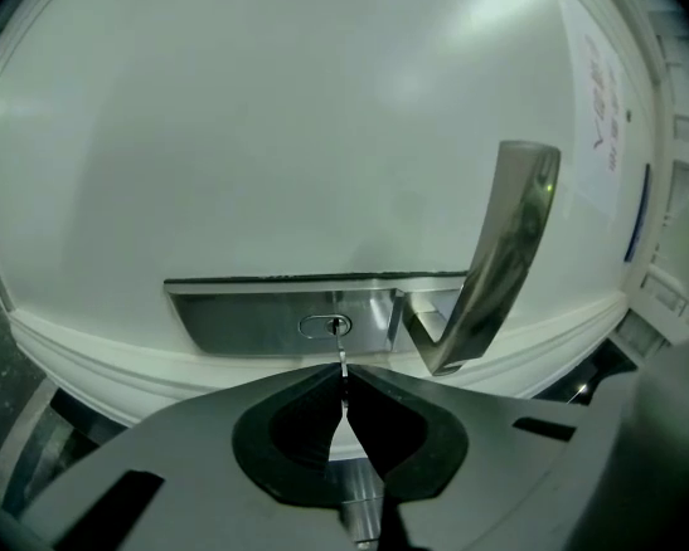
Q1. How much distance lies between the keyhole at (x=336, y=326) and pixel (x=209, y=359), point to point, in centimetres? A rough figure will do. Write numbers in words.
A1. thirteen centimetres

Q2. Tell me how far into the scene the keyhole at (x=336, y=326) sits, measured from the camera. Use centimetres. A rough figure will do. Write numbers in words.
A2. fourteen centimetres

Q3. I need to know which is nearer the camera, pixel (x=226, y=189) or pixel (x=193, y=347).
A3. pixel (x=226, y=189)

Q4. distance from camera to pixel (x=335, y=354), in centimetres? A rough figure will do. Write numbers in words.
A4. fifteen centimetres

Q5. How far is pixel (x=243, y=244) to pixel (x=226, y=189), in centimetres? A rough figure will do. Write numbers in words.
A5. four centimetres

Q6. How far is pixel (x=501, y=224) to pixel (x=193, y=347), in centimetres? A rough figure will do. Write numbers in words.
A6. twenty-four centimetres

